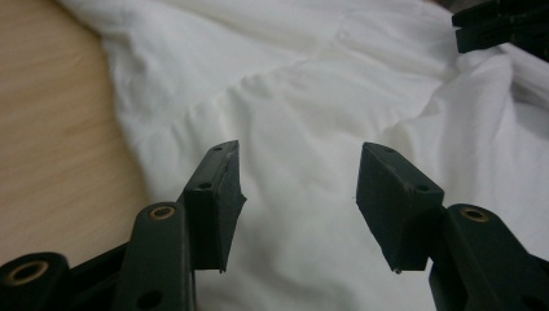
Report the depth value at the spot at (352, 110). 25 centimeters from the camera.
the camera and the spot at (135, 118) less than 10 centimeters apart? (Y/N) N
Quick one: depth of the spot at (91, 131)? That's 19 centimeters.
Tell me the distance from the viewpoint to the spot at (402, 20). Maybe 37 centimeters.
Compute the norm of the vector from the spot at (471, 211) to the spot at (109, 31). They're about 29 centimeters apart.
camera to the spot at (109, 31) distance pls Roughly 25 centimeters from the viewpoint.
